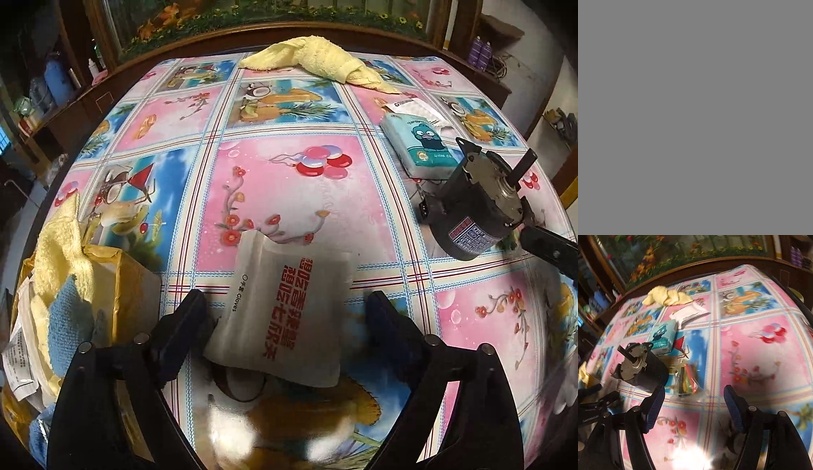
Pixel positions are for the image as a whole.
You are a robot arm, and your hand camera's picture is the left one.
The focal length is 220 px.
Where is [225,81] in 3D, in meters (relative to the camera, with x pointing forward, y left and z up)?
(0.263, 0.090, 0.229)

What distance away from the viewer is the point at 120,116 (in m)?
0.23

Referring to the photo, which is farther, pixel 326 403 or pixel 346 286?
pixel 346 286

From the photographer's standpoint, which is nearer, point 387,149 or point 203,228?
point 203,228

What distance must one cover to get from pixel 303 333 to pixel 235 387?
48 mm

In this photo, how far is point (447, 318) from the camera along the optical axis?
0.11 meters

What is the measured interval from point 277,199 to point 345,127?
10.8 cm

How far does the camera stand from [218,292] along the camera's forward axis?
123mm

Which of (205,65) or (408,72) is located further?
(205,65)

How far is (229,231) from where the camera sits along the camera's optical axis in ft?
0.46

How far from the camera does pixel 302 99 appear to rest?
0.721 ft

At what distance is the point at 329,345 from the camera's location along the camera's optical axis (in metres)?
0.11

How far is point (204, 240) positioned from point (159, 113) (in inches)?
8.75

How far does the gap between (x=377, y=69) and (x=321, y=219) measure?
349 millimetres

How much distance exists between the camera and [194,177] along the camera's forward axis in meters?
0.17

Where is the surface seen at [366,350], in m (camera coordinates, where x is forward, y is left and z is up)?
(0.103, -0.043, -0.061)

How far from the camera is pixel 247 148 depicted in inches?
7.04

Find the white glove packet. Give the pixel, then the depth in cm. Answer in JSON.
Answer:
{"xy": [289, 307], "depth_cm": 11.7}
